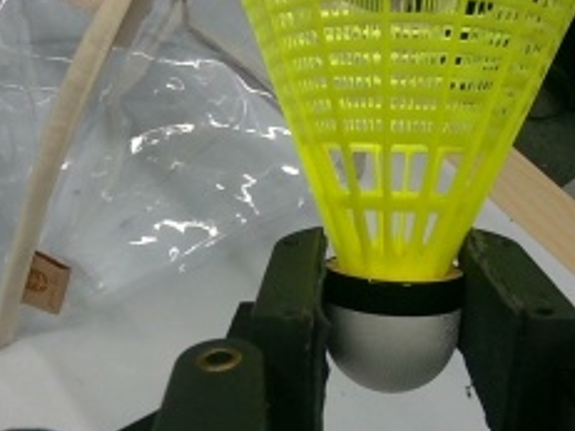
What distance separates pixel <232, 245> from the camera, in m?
0.337 m
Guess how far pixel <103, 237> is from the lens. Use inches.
12.8 in
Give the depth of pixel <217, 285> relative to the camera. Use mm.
318 mm
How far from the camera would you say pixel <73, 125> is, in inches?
9.1 in
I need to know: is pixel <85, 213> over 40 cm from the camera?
no
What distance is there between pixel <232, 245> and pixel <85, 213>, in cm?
8.7 cm
